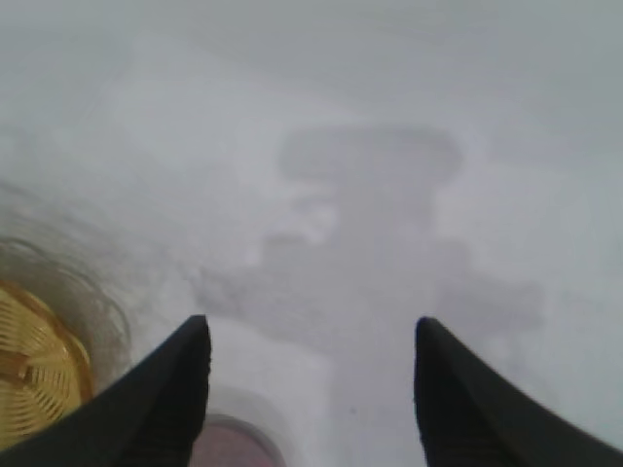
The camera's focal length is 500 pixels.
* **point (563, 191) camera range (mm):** 243
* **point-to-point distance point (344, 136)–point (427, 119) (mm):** 43
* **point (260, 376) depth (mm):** 247
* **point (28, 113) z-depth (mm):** 273
